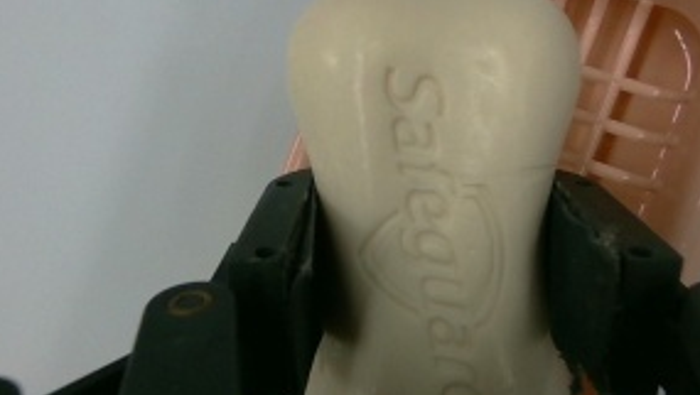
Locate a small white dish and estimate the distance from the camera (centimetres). no small white dish visible
What's the depth of point (234, 266) in this frame in centimetres? Digits only. 7.3
In the actual world, point (691, 329) is how far from point (494, 300) in centimetres? Digits only. 2.6
At which pixel can you see a pink slatted soap dish, and how far away, in centimetres? (679, 62), 11.4 centimetres
